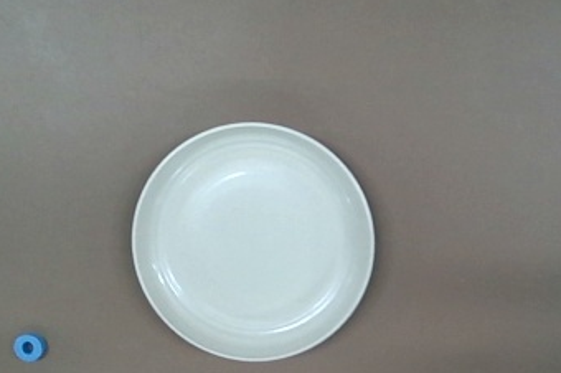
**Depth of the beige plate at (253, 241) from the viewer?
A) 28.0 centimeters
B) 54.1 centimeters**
B) 54.1 centimeters

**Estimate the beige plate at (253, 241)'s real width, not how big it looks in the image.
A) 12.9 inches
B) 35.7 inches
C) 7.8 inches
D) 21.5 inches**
C) 7.8 inches

